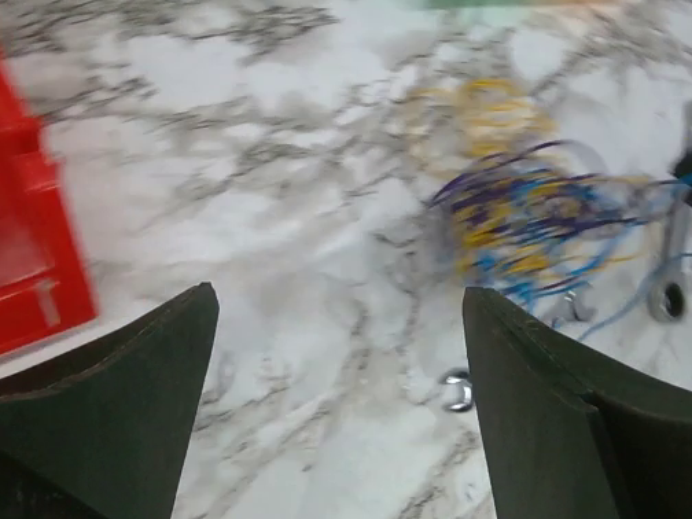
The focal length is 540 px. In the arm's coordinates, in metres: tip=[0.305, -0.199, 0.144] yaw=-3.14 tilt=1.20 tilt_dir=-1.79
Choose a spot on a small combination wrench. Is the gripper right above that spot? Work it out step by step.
Small combination wrench: pixel (666, 300)
Where the gripper would land: (223, 335)
Offset right in the picture: about 0.353 m
Offset up in the picture: about 0.039 m
Picture right, in the arm's axes = (cos(yaw), sin(yaw)) = (cos(-3.14), sin(-3.14)) = (-1.000, -0.002)
Picture up, in the arm's axes = (-sin(yaw), cos(yaw)) = (0.002, -1.000)
Move = offset right * picture right + offset up * picture up = 0.353 * (-1.000, -0.002) + 0.039 * (0.002, -1.000) = (-0.353, -0.040) m
Goal = tip + move = (0.305, -0.199) + (-0.353, -0.040) = (-0.048, -0.239) m
Distance to move = sqrt((-0.353)^2 + (-0.040)^2) = 0.355 m
Lined up (within 0.02 m)? 0.355 >= 0.02, so no
